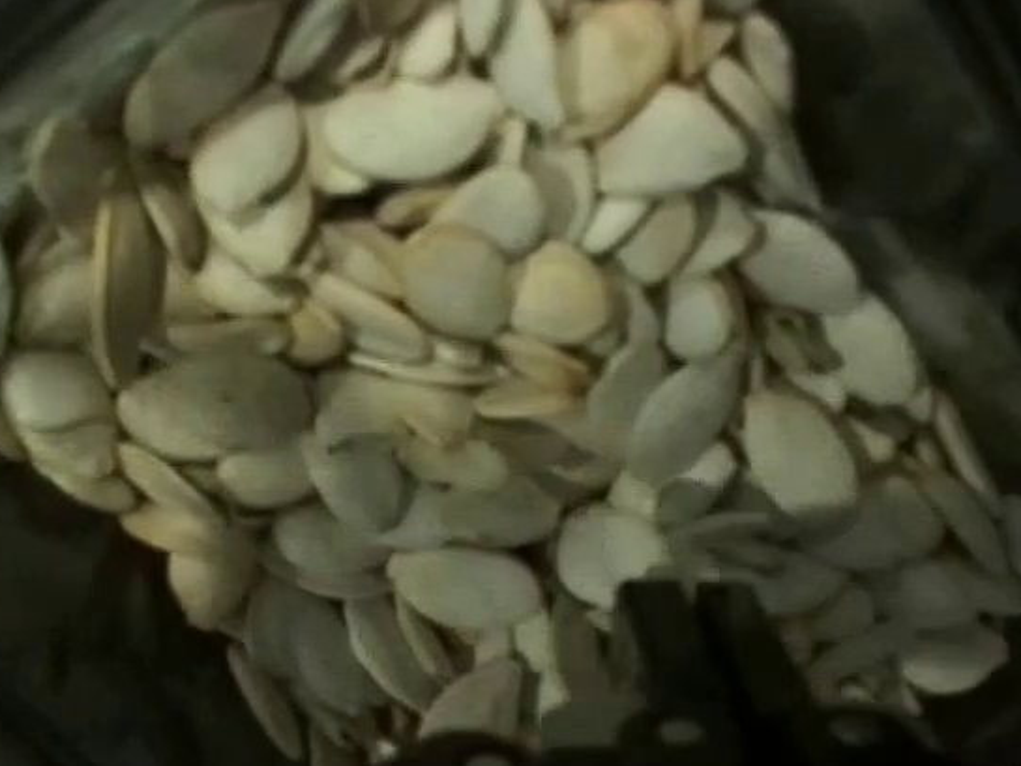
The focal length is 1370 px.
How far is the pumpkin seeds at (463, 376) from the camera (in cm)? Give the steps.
Actual span ~ 9.7 cm
Edge pixels: (128, 533), (824, 208)
Span in pixels = sqrt((824 - 128)**2 + (533 - 208)**2) = 768 px
Depth = focal length * actual span / span in pixels = 1370 * 9.7 / 768 = 17.3 cm
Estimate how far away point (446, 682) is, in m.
0.19
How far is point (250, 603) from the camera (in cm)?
18.8
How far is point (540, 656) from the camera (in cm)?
19.4
